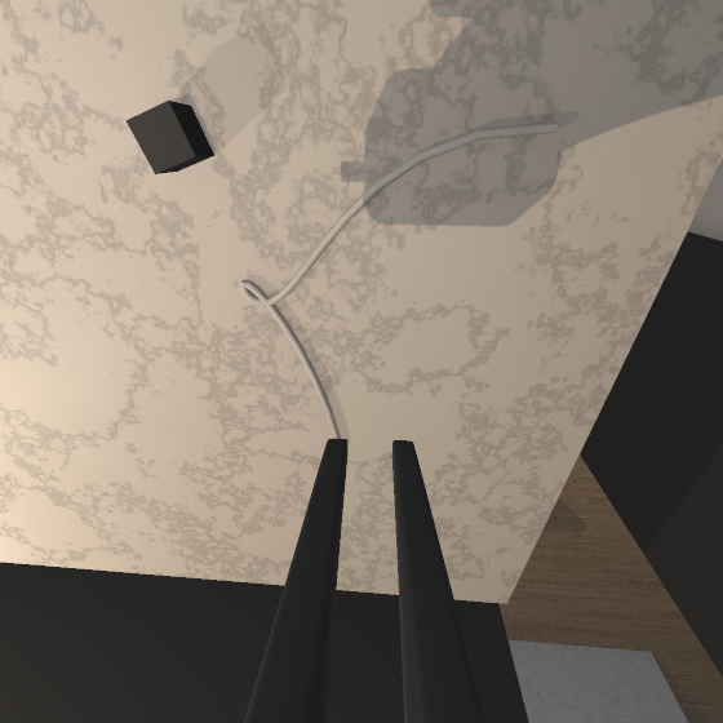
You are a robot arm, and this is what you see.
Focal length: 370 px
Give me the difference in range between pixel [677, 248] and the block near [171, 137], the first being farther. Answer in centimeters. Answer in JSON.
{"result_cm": 5}
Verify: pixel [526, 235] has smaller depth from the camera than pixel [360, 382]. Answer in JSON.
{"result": true}
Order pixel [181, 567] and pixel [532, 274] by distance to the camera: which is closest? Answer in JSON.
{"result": "pixel [532, 274]"}
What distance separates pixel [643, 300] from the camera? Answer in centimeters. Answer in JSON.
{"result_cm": 31}
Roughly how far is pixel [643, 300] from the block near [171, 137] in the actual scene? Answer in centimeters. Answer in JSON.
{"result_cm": 38}
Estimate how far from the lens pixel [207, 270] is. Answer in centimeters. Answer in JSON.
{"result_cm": 32}
